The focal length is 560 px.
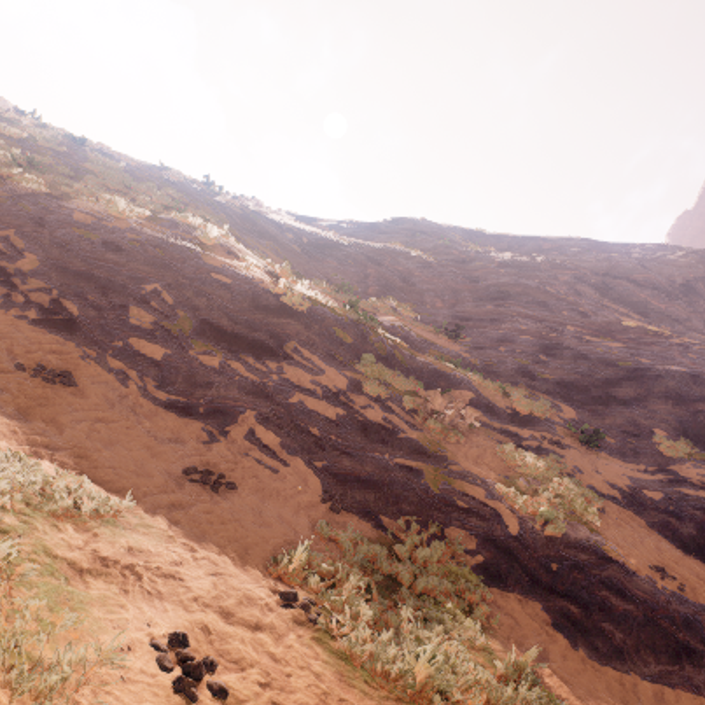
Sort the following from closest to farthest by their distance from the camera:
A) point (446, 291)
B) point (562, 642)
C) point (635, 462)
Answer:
point (562, 642) → point (635, 462) → point (446, 291)

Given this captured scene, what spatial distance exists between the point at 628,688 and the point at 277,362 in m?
7.26

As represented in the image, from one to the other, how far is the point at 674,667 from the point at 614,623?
0.74 meters

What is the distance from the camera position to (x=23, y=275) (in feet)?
32.4

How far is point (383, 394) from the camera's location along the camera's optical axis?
10.9m

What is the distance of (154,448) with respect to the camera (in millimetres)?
6812

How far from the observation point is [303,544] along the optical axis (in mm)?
5614

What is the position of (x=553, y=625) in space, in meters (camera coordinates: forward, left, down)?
(6.65, -2.42, 3.30)

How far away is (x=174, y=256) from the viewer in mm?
12771

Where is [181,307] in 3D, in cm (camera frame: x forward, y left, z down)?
(1106, 339, -88)

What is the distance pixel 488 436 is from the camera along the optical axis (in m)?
11.3

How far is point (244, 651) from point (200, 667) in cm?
55

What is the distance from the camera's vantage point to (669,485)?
11.4m

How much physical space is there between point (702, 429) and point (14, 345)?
15607 millimetres

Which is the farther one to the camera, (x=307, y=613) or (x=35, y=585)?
(x=307, y=613)

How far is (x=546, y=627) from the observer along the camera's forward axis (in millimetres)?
6583

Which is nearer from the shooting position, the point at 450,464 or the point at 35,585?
the point at 35,585

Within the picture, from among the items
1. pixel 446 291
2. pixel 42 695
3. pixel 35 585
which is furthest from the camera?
pixel 446 291

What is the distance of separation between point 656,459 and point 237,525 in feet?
36.3

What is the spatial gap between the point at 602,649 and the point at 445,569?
2.02 m

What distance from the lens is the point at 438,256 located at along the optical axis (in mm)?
30794

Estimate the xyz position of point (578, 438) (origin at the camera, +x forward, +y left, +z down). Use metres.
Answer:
(13.22, -5.32, 2.05)

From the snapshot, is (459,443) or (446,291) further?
(446,291)
